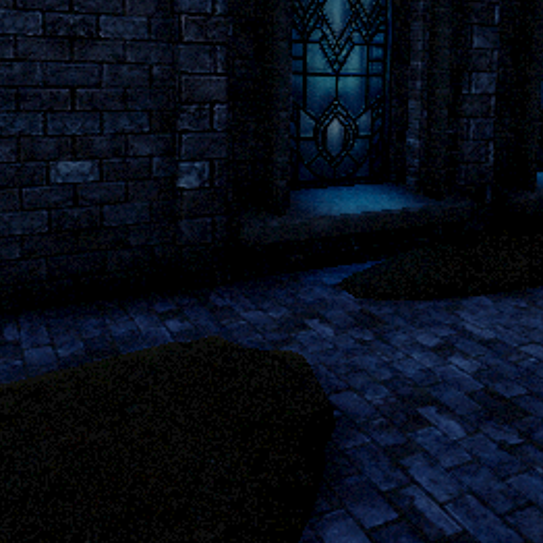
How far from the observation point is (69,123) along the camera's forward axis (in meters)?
5.26

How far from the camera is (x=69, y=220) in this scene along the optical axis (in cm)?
549

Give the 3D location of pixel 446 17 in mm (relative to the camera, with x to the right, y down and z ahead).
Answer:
(1686, -2461, 5933)

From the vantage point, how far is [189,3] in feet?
17.2

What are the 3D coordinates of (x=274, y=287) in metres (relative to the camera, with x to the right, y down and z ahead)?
(0.05, 0.09, 6.01)

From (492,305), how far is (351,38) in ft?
9.73

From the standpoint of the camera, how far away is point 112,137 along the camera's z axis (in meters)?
5.42

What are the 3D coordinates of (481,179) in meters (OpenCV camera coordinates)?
(2.28, -1.01, 6.89)

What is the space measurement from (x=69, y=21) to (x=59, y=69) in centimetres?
37

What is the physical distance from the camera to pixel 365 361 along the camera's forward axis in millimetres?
4532

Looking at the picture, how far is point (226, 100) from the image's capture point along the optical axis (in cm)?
560

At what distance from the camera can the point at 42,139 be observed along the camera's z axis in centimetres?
523

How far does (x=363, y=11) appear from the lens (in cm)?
631

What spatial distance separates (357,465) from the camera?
345 centimetres
